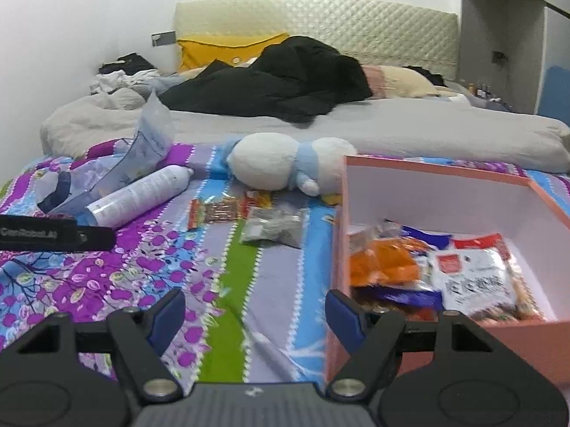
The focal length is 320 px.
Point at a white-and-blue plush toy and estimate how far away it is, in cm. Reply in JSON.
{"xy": [265, 161], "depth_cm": 52.4}
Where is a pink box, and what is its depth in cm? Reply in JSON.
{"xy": [414, 194], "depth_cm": 44.1}
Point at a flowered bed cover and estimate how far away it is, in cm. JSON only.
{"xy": [253, 324], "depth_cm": 32.7}
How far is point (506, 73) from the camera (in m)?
1.46
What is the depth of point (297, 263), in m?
0.42
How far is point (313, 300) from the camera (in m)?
0.36
